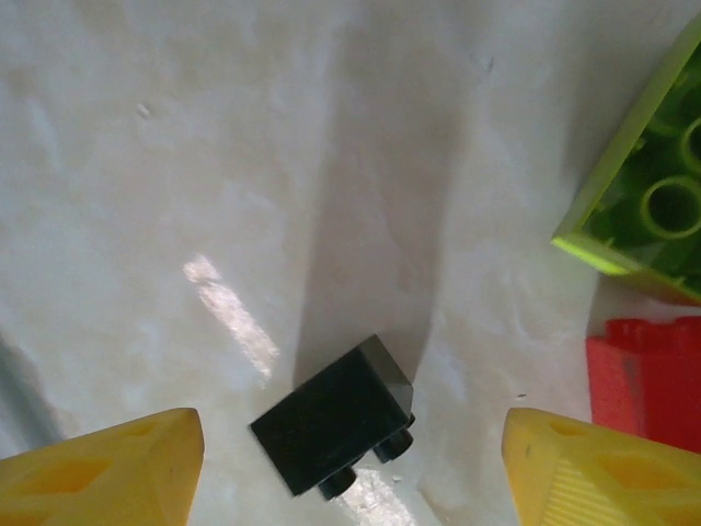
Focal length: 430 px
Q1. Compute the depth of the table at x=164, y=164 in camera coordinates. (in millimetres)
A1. I'd estimate 138 millimetres.

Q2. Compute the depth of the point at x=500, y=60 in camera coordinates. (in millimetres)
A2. I'd estimate 121 millimetres.

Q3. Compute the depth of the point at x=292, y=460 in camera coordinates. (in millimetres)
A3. I'd estimate 93 millimetres.

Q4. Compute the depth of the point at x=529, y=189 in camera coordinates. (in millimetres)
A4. I'd estimate 118 millimetres.

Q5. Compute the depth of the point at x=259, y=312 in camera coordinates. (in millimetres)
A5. I'd estimate 130 millimetres.

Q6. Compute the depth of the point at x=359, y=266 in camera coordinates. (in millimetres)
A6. I'd estimate 125 millimetres.

